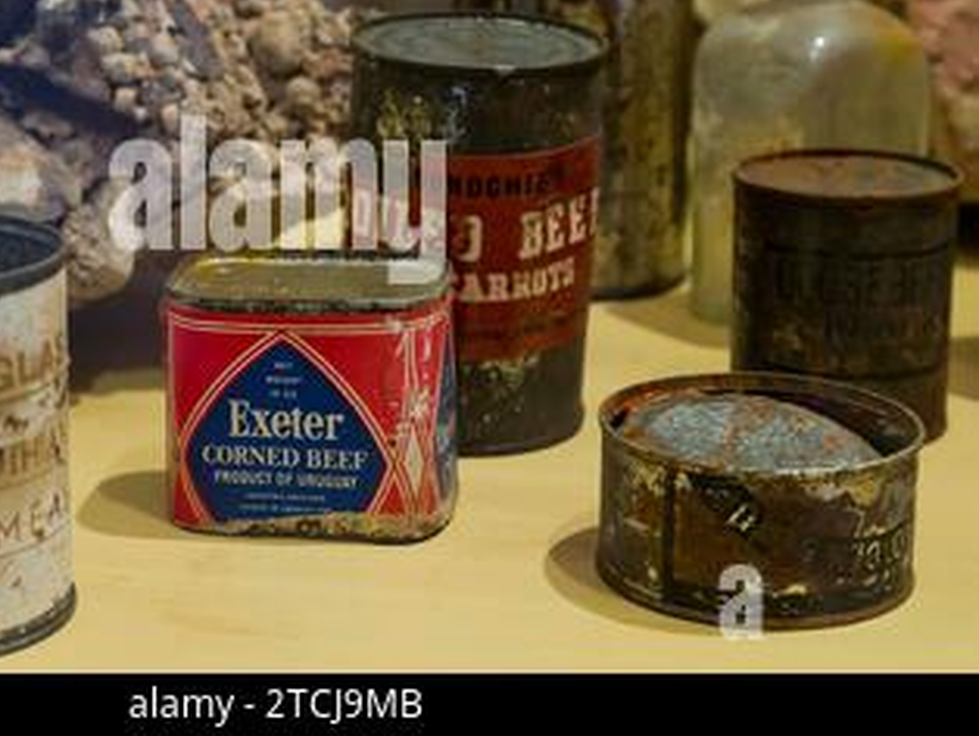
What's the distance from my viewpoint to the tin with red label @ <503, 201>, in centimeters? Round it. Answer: The tin with red label @ <503, 201> is at a depth of 112 cm.
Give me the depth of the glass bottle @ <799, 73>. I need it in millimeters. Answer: In camera coordinates, the glass bottle @ <799, 73> has a depth of 1257 mm.
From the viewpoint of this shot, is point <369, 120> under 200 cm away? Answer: Yes.
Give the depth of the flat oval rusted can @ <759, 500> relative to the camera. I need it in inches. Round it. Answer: The z-distance from the camera to the flat oval rusted can @ <759, 500> is 39 in.
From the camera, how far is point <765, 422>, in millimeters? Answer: From where the picture was taken, point <765, 422> is about 1027 mm away.
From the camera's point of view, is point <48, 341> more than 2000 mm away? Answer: No.
